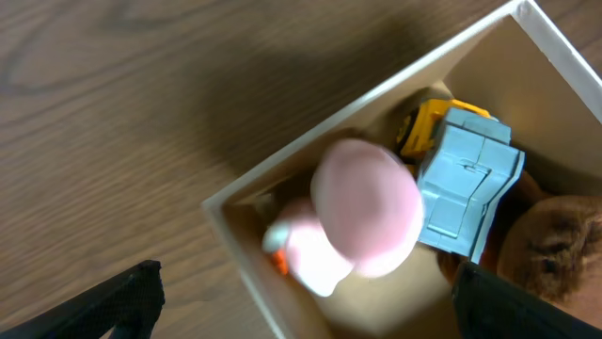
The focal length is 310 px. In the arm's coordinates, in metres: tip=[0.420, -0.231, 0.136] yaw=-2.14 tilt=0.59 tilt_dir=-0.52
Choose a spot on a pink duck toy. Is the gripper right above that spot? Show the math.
Pink duck toy: pixel (341, 234)
Spot straight below the gripper: (306, 248)
Offset right in the image ≈ 0.017 m
Offset up in the image ≈ 0.010 m
Image right, in the arm's axes = (cos(yaw), sin(yaw)) = (cos(-2.14), sin(-2.14)) = (-0.539, -0.842)
Image up, in the arm's axes = (-sin(yaw), cos(yaw)) = (0.842, -0.539)
Move = offset right × image right + offset up × image up = 0.017 × (-0.539, -0.842) + 0.010 × (0.842, -0.539) = (-0.001, -0.020) m
New position = tip + move = (0.420, -0.231) + (-0.001, -0.020) = (0.419, -0.251) m
Distance to move = √((-0.001)² + (-0.020)²) = 0.02002 m
Lined up (within 0.02 m)? 0.02002 ≥ 0.02, so no
